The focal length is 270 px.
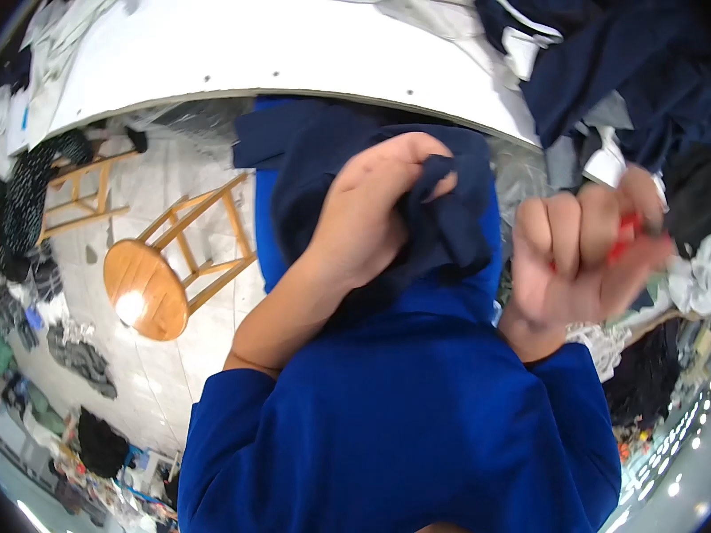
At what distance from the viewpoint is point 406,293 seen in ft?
1.012

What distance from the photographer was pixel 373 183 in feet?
0.489

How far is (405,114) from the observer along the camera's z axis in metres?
0.332

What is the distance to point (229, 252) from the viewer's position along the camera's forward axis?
3.771 ft

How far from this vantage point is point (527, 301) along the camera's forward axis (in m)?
0.153

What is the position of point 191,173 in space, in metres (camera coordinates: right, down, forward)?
(-0.681, -0.384, 0.941)

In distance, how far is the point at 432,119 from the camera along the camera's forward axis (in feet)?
1.101

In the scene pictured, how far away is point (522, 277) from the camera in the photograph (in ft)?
0.505

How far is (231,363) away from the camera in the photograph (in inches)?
11.24

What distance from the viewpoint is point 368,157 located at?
0.155 meters

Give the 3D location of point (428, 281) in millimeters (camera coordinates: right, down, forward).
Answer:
(87, 18, 318)
